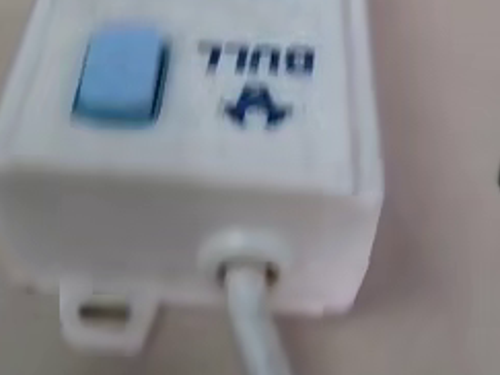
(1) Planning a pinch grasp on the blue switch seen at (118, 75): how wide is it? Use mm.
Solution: 13
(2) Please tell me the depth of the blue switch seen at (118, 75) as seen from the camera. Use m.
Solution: 0.128
